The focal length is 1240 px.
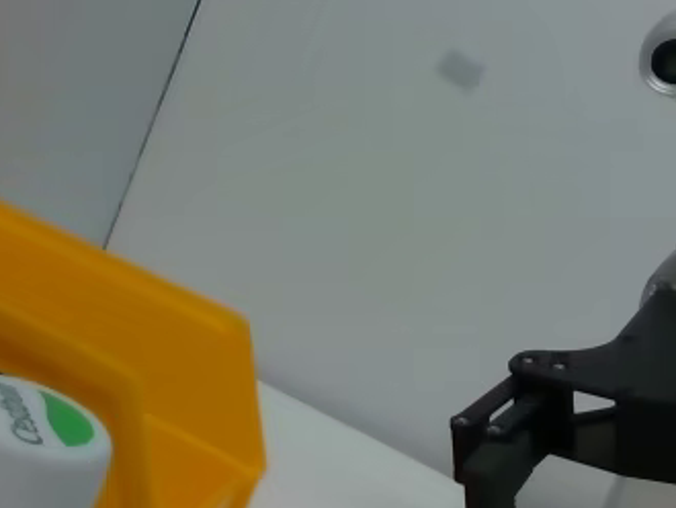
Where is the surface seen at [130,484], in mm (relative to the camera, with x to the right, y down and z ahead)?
(-74, 82, 443)

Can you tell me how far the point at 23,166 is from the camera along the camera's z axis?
2.494 ft

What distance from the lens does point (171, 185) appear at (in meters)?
0.921

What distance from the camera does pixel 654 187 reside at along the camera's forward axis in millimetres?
843

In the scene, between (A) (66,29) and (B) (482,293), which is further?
(B) (482,293)

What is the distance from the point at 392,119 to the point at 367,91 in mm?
27

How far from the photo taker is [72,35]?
2.450 ft

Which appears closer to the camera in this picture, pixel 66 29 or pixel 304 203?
pixel 66 29

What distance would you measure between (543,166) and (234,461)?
0.388 m

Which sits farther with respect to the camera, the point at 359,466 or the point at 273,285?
the point at 273,285

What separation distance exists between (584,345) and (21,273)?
0.427 m

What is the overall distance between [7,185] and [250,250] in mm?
219

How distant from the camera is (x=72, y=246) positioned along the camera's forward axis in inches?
22.44

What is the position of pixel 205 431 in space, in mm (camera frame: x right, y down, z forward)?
(-59, 79, 560)

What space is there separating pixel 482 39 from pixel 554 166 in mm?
99

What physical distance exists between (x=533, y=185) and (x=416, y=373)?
155 mm

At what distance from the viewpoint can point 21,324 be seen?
44.1cm

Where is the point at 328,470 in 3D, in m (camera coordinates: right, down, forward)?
(-0.006, 0.133, 0.780)

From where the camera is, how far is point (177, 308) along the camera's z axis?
564mm

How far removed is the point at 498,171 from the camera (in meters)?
0.866

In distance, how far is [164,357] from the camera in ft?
1.850
